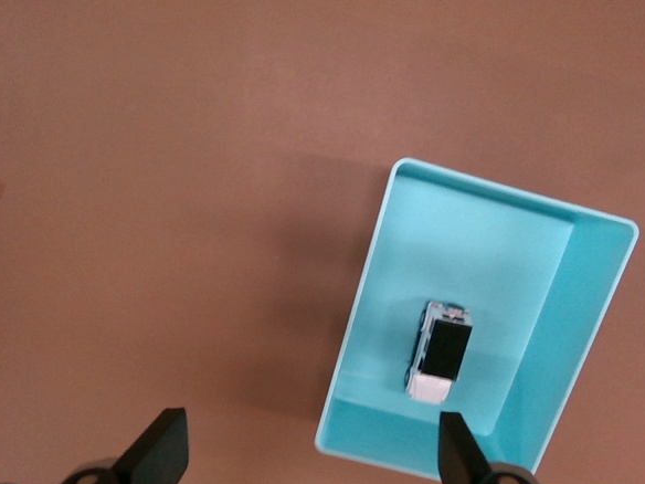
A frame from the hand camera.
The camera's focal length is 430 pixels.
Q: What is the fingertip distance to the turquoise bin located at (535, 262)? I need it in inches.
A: 17 in
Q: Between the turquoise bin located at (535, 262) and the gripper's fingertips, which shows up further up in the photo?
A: the turquoise bin located at (535, 262)
